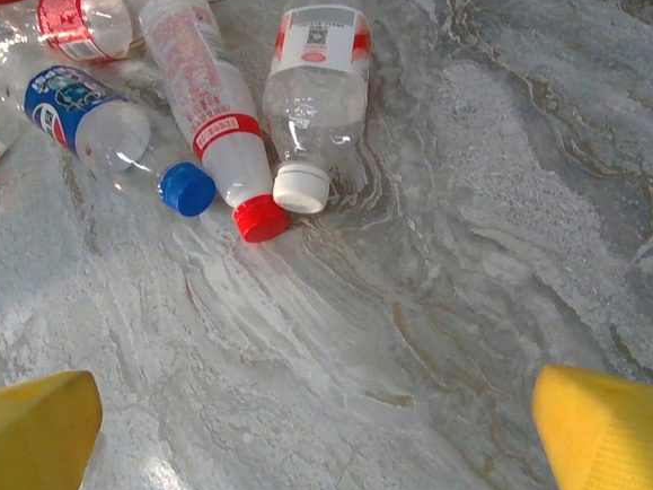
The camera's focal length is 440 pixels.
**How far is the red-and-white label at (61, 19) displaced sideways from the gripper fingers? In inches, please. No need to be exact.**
8 in to the left to line up with the red-and-white label at (61, 19).

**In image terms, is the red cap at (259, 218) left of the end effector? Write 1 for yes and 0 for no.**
1

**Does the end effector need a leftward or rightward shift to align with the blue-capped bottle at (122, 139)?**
Looks like left.

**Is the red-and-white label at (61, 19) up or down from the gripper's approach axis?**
In the gripper frame, the vertical direction toward the red-and-white label at (61, 19) is up.

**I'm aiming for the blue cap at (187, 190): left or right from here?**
I'd say left.

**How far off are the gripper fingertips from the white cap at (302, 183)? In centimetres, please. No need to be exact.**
About 16 cm.

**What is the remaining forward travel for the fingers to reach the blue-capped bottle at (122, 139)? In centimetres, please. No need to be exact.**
21 cm along the approach axis.

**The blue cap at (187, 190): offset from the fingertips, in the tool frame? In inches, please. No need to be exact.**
Using the gripper's own axes, the move from the fingertips to the blue cap at (187, 190) is 3 in to the left, 1 in down and 7 in forward.

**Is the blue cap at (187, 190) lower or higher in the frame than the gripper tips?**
The blue cap at (187, 190) is higher in the frame.

